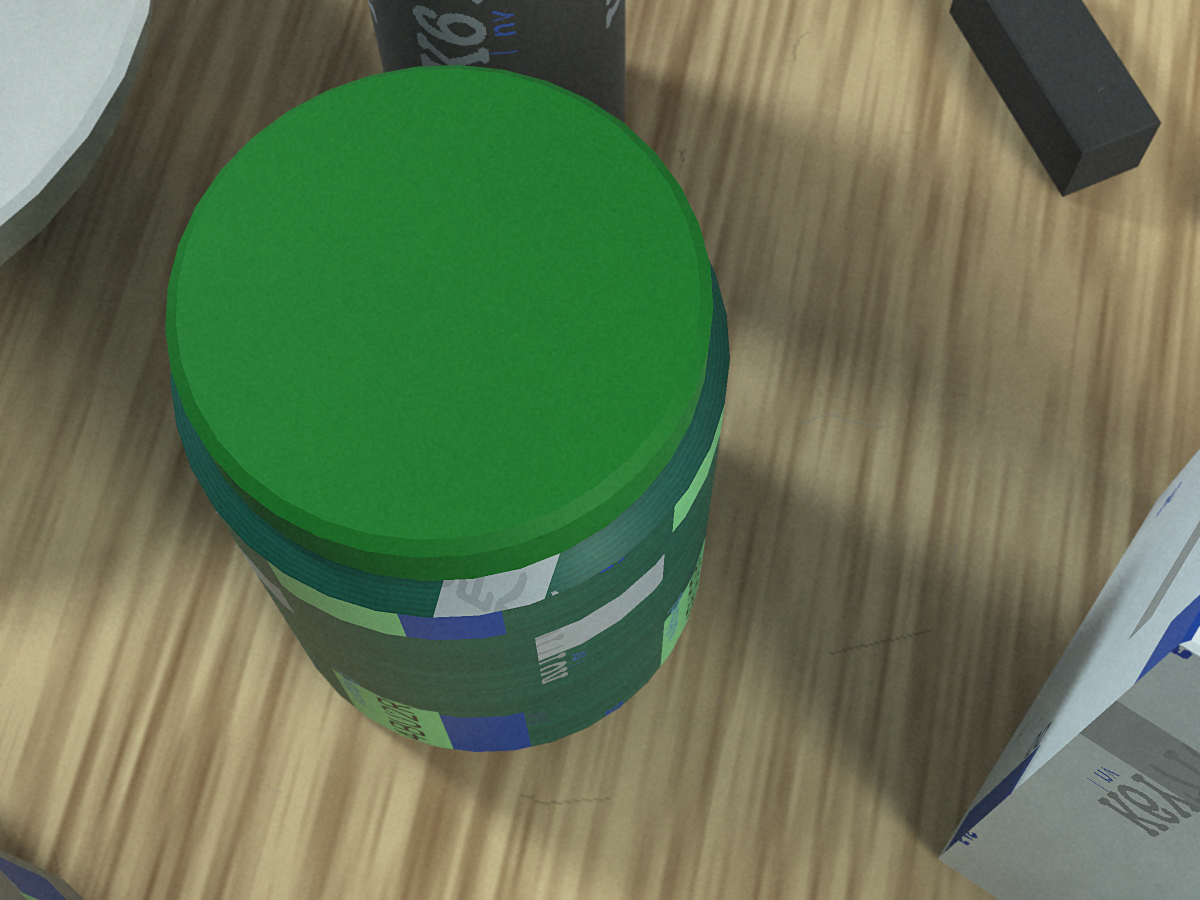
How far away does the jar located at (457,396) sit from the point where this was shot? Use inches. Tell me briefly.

It's about 10.0 inches away.

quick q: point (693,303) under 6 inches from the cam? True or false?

false

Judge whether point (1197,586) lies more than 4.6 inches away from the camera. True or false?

true

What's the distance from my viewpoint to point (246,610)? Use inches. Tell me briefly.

It's roughly 14.6 inches from the lens.

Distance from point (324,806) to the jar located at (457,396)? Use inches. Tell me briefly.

Around 5.3 inches, point to point.

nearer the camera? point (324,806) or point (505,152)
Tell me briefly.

It's point (505,152).

